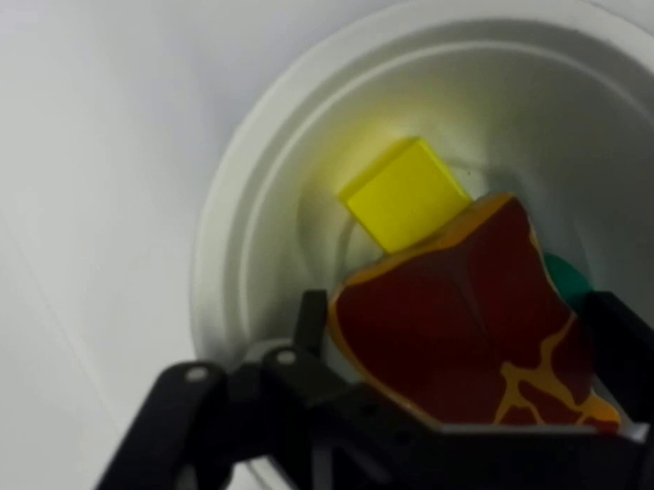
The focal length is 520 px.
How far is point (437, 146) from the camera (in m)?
0.173
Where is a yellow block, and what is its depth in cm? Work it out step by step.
Pixel: (405, 196)
Edges: (365, 228), (445, 166)
Size in pixels = sqrt((445 - 365)^2 + (228 - 166)^2) = 101 px
Physical size: about 3.3 cm
Depth = focal length * physical size / size in pixels = 520 * 3.3 / 101 = 17.0 cm
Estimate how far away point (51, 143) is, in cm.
18.0
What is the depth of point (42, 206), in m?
0.182
